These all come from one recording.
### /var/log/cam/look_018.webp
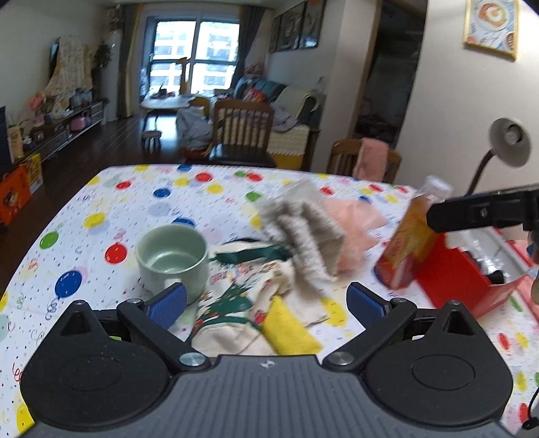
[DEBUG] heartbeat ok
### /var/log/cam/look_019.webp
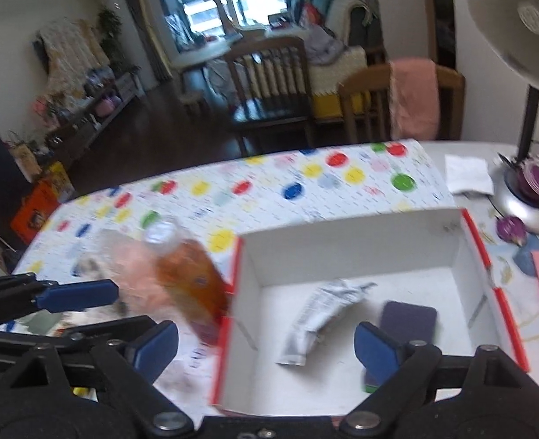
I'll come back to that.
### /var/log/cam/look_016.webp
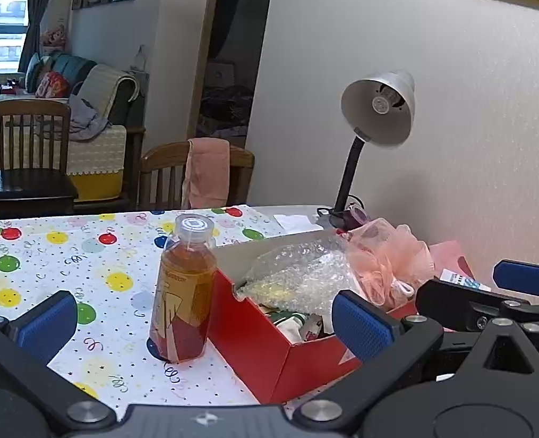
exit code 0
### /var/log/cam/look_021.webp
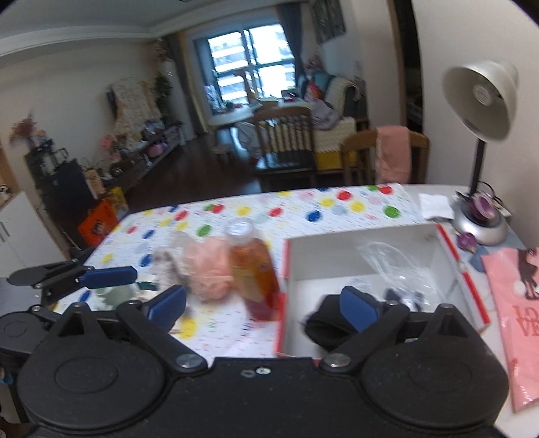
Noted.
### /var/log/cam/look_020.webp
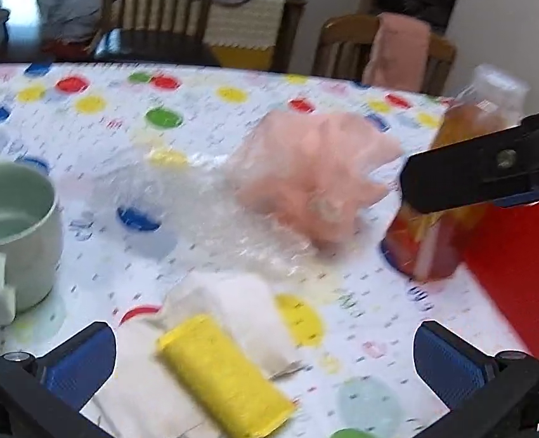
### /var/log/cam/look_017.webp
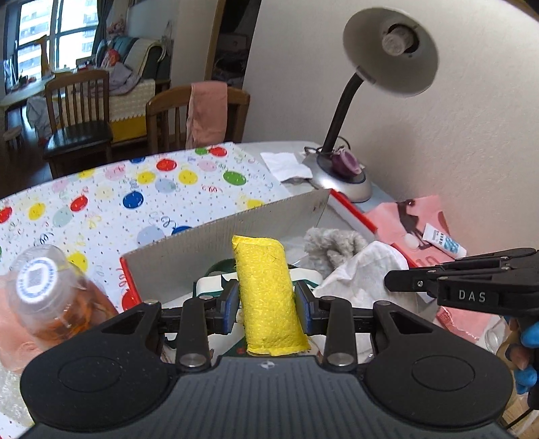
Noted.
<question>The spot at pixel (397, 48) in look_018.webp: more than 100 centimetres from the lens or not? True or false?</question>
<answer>True</answer>
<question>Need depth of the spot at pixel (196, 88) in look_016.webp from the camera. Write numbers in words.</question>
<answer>Two hundred thirty-one centimetres</answer>
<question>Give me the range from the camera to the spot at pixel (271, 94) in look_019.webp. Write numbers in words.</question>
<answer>One hundred eighty-five centimetres</answer>
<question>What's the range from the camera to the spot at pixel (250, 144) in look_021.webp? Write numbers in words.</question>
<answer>Two hundred fifty-eight centimetres</answer>
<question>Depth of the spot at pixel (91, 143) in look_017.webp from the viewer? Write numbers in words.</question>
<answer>One hundred nine centimetres</answer>
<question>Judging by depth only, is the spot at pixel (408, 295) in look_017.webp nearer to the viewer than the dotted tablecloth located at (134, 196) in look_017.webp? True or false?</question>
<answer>True</answer>
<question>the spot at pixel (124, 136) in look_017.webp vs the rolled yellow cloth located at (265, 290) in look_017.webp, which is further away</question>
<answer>The spot at pixel (124, 136) in look_017.webp</answer>
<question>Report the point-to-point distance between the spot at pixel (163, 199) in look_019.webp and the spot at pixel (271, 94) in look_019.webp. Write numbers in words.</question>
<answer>One hundred thirty-seven centimetres</answer>
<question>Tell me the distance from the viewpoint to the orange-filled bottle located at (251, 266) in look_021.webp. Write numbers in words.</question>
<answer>Thirty-four centimetres</answer>
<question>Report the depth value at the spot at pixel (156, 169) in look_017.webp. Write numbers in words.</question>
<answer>Forty-seven centimetres</answer>
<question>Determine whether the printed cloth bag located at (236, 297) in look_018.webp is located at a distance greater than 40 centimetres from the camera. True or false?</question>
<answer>False</answer>
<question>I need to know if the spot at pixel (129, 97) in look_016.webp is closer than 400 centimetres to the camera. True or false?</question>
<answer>True</answer>
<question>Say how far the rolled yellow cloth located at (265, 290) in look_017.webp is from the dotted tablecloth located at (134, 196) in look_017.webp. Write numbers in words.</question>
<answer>Thirty-six centimetres</answer>
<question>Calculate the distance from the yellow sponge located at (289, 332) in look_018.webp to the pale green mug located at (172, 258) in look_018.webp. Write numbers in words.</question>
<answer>Eighteen centimetres</answer>
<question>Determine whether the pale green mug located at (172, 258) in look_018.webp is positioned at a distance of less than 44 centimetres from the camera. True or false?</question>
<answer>True</answer>
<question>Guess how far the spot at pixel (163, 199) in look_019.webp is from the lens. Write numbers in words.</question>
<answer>Sixty-nine centimetres</answer>
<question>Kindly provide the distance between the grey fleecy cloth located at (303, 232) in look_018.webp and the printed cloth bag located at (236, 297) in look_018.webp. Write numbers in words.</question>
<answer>Twelve centimetres</answer>
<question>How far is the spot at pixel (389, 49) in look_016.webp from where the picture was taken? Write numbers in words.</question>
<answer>Ninety-seven centimetres</answer>
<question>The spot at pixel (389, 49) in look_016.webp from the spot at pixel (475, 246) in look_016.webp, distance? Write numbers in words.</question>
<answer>Fifty-four centimetres</answer>
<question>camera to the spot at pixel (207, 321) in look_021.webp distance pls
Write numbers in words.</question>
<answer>Forty-four centimetres</answer>
